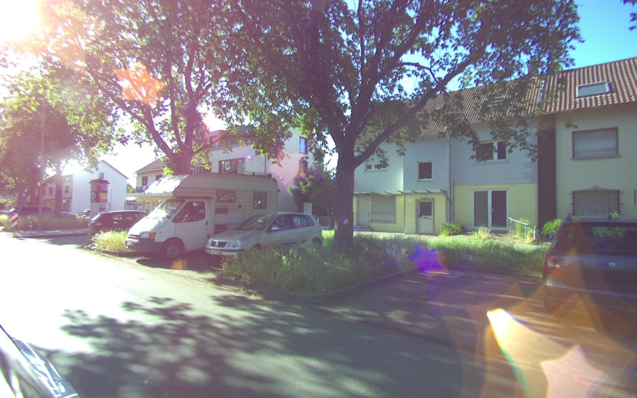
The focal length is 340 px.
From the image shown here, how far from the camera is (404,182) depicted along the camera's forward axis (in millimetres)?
22167

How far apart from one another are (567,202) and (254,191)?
1588 cm

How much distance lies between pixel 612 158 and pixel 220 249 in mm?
18701

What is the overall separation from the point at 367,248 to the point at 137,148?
11064mm

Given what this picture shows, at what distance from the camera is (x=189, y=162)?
1460cm

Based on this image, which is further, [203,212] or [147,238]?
[203,212]

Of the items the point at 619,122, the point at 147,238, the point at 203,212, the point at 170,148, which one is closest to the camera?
the point at 147,238

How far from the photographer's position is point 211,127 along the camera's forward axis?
1685 cm

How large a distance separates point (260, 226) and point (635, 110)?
18211 mm

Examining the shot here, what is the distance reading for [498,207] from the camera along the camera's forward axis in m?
23.7

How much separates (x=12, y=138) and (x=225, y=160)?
16.1 meters

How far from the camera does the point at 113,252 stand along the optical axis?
11345 mm

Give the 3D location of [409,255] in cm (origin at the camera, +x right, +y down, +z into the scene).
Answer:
(247, 149, 927)

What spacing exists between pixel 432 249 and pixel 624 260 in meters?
6.69

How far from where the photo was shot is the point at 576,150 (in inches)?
690

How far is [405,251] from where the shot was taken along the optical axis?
8.97m

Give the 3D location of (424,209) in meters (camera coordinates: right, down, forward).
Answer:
(6.68, 0.65, 21.57)

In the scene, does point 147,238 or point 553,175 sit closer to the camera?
point 147,238

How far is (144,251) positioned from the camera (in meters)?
9.81

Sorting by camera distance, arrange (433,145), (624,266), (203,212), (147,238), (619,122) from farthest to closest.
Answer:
1. (433,145)
2. (619,122)
3. (203,212)
4. (147,238)
5. (624,266)

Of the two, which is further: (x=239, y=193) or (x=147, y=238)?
(x=239, y=193)

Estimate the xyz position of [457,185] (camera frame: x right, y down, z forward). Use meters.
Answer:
(8.43, -0.78, 20.77)

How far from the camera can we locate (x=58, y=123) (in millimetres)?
23701
